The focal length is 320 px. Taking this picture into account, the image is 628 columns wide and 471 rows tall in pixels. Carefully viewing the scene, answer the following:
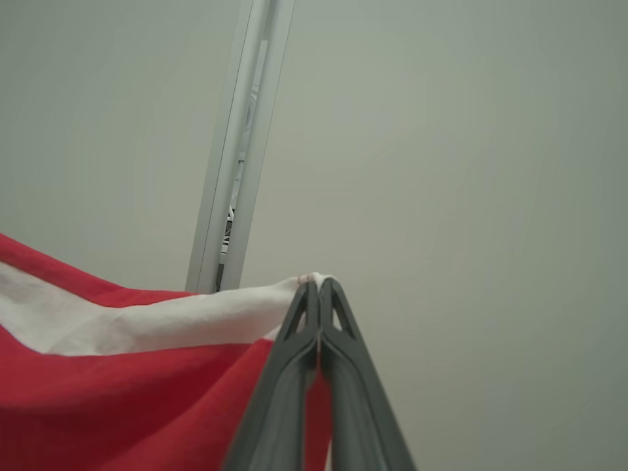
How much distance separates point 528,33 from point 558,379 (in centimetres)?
40.2

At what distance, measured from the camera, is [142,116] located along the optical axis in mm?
505

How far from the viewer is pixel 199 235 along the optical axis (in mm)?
475

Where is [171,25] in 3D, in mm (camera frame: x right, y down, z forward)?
(-218, -320, 509)

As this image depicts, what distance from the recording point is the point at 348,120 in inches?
17.12

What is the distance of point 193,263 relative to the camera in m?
0.471

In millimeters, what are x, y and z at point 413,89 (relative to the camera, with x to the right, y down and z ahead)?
(124, -183, 416)

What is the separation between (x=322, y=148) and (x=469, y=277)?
0.817 feet

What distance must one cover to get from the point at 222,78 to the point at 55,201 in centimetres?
33.9

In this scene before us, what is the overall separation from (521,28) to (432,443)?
50.7 centimetres

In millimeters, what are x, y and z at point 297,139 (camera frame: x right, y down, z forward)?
(-23, -131, 450)

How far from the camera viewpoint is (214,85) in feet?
1.598

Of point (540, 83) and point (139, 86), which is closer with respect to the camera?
point (540, 83)

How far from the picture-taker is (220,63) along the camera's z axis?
19.30 inches

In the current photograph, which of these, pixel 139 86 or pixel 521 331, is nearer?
pixel 521 331

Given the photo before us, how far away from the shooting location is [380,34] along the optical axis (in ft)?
1.426

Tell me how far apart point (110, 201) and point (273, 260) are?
0.282m

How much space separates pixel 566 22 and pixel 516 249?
27.2cm

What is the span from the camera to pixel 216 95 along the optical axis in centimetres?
48.4

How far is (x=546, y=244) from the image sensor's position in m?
0.361
